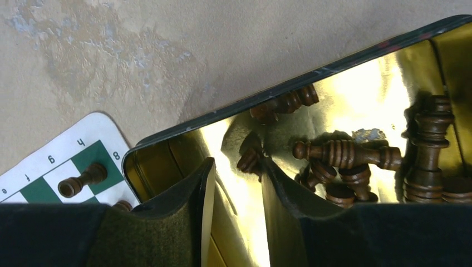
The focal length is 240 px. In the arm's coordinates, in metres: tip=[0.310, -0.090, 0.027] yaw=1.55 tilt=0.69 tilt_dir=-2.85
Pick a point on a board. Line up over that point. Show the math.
Board: pixel (91, 143)
Where the gripper would land: (241, 157)
Error right in the picture ~ -0.123 m
Error up in the picture ~ 0.000 m
Picture right, in the arm's axes = (cos(yaw), sin(yaw)) = (cos(1.55), sin(1.55)) = (0.021, 1.000)
Picture up, in the arm's axes = (-sin(yaw), cos(yaw)) = (-1.000, 0.021)
Move = error right * picture right + error up * picture up = -0.123 * (0.021, 1.000) + 0.000 * (-1.000, 0.021) = (-0.003, -0.123) m
Goal = tip + move = (0.310, -0.090) + (-0.003, -0.123) = (0.307, -0.213) m
Distance to move = sqrt((-0.003)**2 + (-0.123)**2) = 0.123 m
Lined up to begin with (within 0.02 m)? 0.123 >= 0.02, so no
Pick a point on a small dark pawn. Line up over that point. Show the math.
Small dark pawn: pixel (339, 194)
Where the gripper would land: (241, 157)
Error right in the picture ~ 0.062 m
Error up in the picture ~ -0.018 m
Picture right, in the arm's axes = (cos(yaw), sin(yaw)) = (cos(1.55), sin(1.55)) = (0.021, 1.000)
Picture up, in the arm's axes = (-sin(yaw), cos(yaw)) = (-1.000, 0.021)
Move = error right * picture right + error up * picture up = 0.062 * (0.021, 1.000) + (-0.018) * (-1.000, 0.021) = (0.019, 0.062) m
Goal = tip + move = (0.310, -0.090) + (0.019, 0.062) = (0.329, -0.028) m
Distance to move = sqrt(0.019**2 + 0.062**2) = 0.065 m
Lined up to begin with (within 0.02 m)? 0.065 >= 0.02, so no
